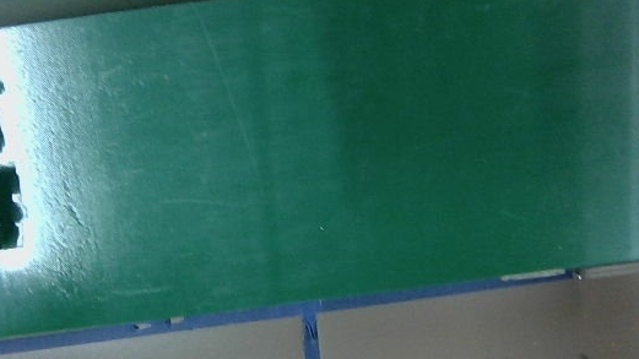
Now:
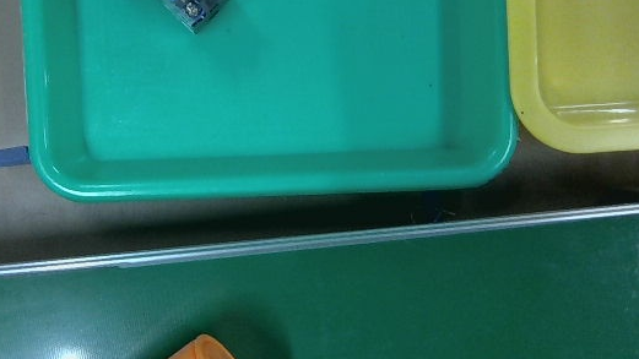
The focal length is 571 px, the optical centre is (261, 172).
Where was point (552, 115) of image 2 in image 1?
out of view
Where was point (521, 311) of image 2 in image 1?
[321, 76]
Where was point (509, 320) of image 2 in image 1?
[310, 85]
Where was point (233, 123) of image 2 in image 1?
out of view
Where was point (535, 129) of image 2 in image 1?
out of view
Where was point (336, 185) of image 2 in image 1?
out of view
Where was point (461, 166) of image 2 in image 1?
out of view
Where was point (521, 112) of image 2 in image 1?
out of view
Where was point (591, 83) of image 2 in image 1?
out of view
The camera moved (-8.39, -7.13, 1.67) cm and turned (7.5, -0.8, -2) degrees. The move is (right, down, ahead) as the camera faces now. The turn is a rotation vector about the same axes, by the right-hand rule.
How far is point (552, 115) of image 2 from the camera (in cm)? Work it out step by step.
In image 1: out of view, so can't triangulate
Depth ≈ 28.9 cm
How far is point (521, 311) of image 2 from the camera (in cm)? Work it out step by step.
In image 1: (321, 76)
Lens distortion: small
Corrected for the turn = (321, 76) rotated by (-7.5, 0.8, 2) degrees = (330, 154)
Shift in x = 330 - 521 = -191 px
Pixels from centre = 330 - 261 = 69 px
Depth = (focal length * move right - pixels from centre * move ahead) / shift = (571 * (-8.39) - 69 * 1.67) / (-191) = (-4790.69 - 115.23) / (-191) = -4905.92 / (-191) = 25.7 cm
